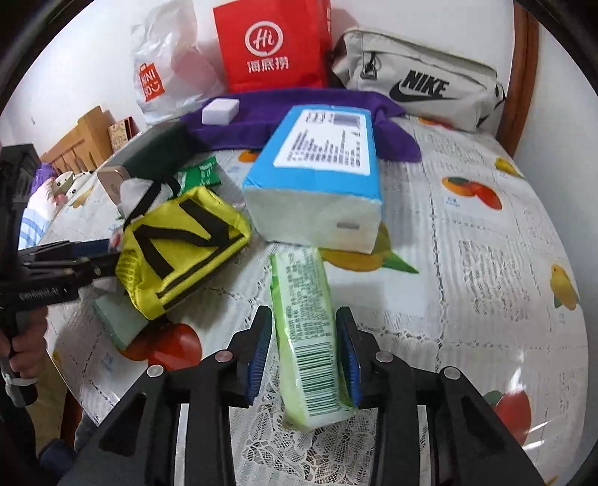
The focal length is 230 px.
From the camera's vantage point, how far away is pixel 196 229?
6.01 inches

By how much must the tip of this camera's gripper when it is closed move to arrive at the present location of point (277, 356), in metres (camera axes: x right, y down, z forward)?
(-0.017, 0.025, -0.002)

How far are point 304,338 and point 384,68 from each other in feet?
1.517

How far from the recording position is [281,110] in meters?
0.364

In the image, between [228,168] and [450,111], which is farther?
[450,111]

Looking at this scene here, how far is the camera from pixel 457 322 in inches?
4.99

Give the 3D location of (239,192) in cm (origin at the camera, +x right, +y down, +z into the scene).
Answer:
(-6.6, -6.3, 22.4)

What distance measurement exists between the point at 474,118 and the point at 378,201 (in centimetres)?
43.4

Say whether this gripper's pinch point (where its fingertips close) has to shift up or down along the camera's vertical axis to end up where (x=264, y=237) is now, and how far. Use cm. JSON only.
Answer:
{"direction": "up", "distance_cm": 4.9}

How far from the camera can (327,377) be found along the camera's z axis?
0.086 m

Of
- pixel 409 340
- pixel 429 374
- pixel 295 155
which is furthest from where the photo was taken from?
pixel 295 155

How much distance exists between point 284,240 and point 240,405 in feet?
0.411

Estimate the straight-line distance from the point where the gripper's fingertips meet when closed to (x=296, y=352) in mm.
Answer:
39

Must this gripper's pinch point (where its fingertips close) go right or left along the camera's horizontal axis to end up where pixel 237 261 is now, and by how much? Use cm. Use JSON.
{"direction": "left", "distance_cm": 5.1}

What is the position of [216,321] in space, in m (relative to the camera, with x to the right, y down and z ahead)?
(-0.058, 0.045, 0.141)

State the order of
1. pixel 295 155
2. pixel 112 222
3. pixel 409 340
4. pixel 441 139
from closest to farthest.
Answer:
1. pixel 409 340
2. pixel 295 155
3. pixel 112 222
4. pixel 441 139

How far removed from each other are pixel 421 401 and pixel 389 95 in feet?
1.527

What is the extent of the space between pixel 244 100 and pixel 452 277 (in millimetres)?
470

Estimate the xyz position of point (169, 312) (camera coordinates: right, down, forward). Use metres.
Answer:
(-0.099, 0.043, 0.145)

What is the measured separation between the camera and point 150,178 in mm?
223

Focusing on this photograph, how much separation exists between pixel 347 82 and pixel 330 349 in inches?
20.00

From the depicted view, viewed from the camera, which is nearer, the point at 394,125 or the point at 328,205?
the point at 328,205

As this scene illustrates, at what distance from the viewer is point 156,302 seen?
0.114 meters

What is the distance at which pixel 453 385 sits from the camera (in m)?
0.055

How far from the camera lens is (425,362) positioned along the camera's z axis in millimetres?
115

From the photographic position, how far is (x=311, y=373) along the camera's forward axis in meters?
0.087

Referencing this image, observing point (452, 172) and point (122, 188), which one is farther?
point (452, 172)
